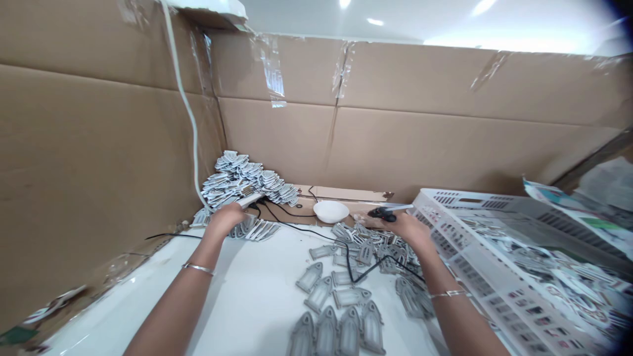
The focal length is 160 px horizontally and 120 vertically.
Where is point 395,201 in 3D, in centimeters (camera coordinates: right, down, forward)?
(35.4, 13.2, 64.3)

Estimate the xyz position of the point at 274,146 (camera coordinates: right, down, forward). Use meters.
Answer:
(-0.121, -0.141, 0.529)

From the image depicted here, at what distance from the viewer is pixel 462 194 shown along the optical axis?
550 millimetres

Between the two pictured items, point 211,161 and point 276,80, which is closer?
point 276,80

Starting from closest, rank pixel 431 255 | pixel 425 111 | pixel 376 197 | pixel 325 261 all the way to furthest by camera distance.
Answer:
1. pixel 431 255
2. pixel 325 261
3. pixel 425 111
4. pixel 376 197

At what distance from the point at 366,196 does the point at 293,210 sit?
35.3 cm

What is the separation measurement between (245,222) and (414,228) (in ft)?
1.384

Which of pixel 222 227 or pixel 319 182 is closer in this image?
pixel 222 227

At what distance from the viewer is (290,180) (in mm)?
612

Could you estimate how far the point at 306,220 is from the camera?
1.704ft

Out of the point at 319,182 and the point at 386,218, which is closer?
the point at 386,218

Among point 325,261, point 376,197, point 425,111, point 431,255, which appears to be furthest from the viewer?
point 376,197

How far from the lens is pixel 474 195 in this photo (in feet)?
1.830

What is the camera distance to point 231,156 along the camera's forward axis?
0.498 metres

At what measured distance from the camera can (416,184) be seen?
598 millimetres

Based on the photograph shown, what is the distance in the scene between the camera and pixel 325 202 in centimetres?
54.8

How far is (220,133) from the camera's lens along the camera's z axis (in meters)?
0.499

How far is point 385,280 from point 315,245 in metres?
0.184

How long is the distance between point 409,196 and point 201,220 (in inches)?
29.33

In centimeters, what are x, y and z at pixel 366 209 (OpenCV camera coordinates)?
(22.1, 16.6, 60.8)

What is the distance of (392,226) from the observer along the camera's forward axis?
14.73 inches

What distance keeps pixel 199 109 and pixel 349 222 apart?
61.7cm

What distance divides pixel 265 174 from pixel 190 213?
263 millimetres
